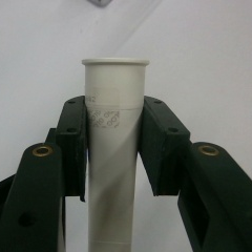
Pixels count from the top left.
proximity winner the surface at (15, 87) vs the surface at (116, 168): surface at (116, 168)
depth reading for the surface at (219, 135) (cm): 21.4
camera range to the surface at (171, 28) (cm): 25.0
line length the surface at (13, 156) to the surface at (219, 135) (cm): 18.7
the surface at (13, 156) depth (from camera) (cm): 19.6
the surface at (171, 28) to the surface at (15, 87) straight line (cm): 17.5
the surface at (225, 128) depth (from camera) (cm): 21.6
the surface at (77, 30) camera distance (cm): 24.3
